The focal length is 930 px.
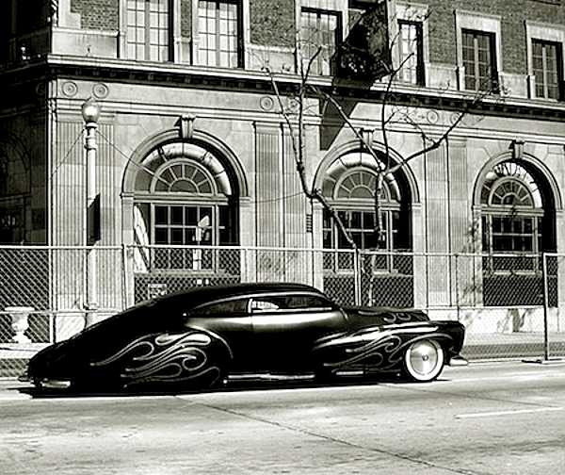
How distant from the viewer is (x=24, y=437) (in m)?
9.05

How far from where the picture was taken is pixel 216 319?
13062 millimetres

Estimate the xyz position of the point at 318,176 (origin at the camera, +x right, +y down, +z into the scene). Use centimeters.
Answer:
(102, -171, 2630)

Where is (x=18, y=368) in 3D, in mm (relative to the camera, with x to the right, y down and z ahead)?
(-4649, 2295, 16422)

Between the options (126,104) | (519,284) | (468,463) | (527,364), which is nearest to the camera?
(468,463)

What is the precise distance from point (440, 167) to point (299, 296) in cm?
1530

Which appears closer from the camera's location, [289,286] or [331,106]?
[289,286]

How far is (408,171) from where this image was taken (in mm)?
27500

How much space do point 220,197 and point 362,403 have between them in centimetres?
1429

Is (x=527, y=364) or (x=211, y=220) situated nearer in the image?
(x=527, y=364)

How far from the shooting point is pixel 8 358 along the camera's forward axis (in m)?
17.2

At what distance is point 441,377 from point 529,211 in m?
15.8

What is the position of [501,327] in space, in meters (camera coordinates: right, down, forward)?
(5.87, 2.41, 25.03)

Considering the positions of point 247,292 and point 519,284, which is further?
point 519,284

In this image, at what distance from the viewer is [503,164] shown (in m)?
29.4

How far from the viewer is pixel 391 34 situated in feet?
86.5

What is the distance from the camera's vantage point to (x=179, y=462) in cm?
775

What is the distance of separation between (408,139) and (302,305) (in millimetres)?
14815

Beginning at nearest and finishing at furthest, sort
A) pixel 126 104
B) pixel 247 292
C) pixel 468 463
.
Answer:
pixel 468 463
pixel 247 292
pixel 126 104

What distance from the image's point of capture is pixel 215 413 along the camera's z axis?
10812 millimetres

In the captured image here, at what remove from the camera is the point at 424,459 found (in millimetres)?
7809

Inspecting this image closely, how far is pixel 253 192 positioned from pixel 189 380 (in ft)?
42.0

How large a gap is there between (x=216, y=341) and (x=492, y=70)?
19.3m
